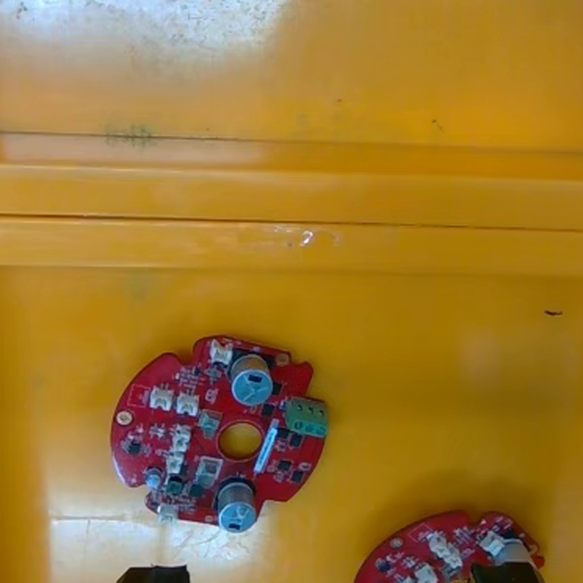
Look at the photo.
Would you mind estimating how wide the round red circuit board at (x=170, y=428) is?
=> 0.091m
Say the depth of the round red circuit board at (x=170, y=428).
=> 0.260m
